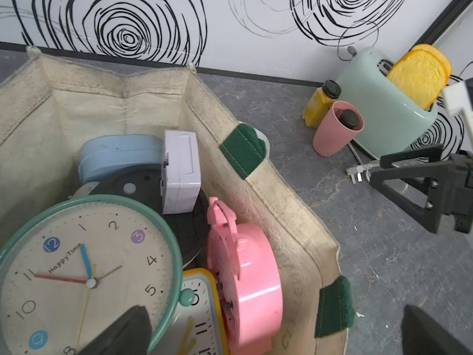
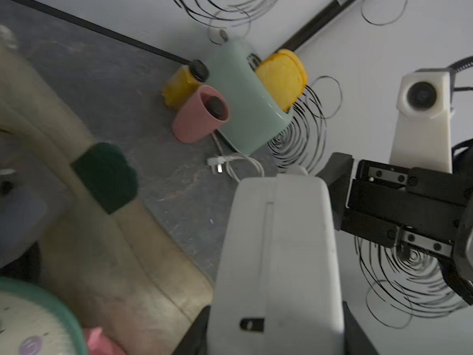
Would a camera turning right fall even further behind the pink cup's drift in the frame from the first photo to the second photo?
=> yes
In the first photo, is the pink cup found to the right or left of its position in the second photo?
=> right
